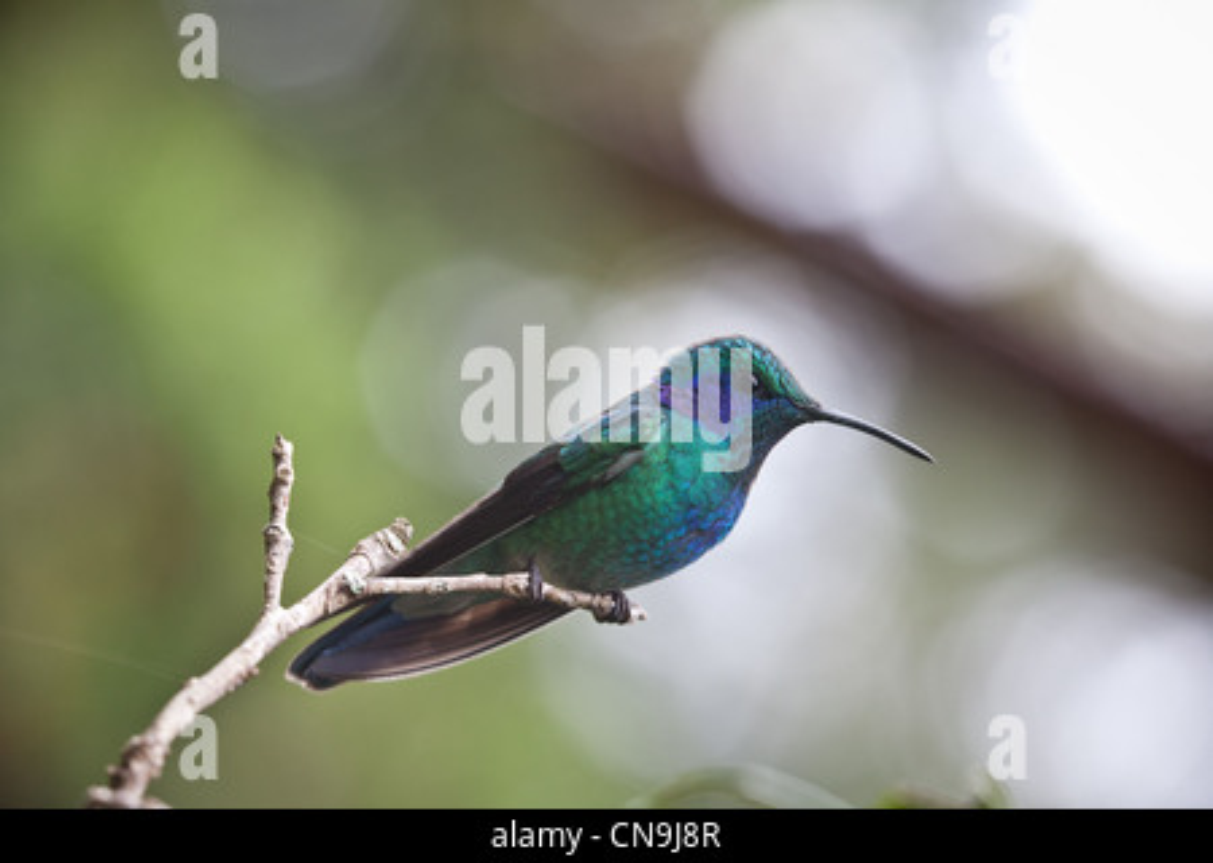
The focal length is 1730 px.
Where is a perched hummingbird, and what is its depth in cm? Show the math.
Position in the image: (591, 511)
Endpoints: (305, 683), (796, 387)
Size in the image = √((796 − 305)² + (683 − 387)²) = 573 px
Actual size ≈ 11.1 cm
Distance from the camera = focal length × actual size / size in the image = 1730 × 11.1 / 573 = 33.5 cm
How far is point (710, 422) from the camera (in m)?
0.338
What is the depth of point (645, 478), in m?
0.338
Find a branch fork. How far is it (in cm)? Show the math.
Position in the image: (308, 613)
Endpoints: (87, 796), (621, 597)
Size in the image = √((621 − 87)² + (796 − 597)²) = 570 px
Actual size ≈ 8.7 cm
Distance from the camera = focal length × actual size / size in the image = 1730 × 8.7 / 570 = 26.4 cm
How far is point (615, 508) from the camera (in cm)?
33.5
